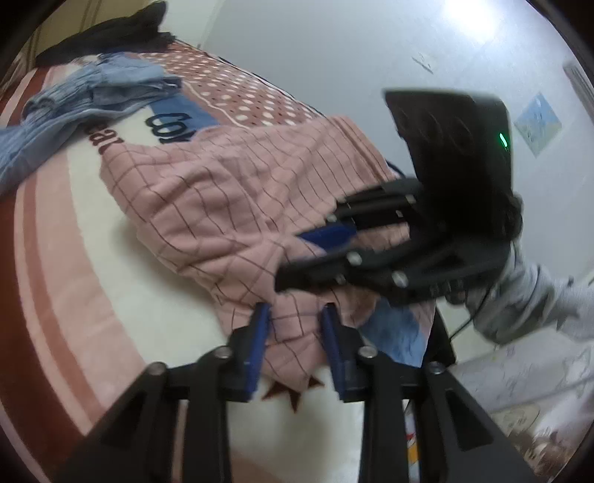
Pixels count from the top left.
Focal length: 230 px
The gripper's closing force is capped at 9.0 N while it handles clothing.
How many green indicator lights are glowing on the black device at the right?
Just one.
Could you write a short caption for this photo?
A black robot gripper reaches toward a crumpled pink checked garment on a patterned bedspread.
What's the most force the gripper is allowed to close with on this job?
The gripper may close with at most 9.0 N.
How far apart, point to point, are the point at (327,234) and the white wall at (334,56)? A rough figure will do.
approximately 184 centimetres
Compute the depth of the white wall at (334,56) in camera coordinates. A rough figure will do.
approximately 123 centimetres
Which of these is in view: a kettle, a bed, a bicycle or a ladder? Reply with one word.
Bed
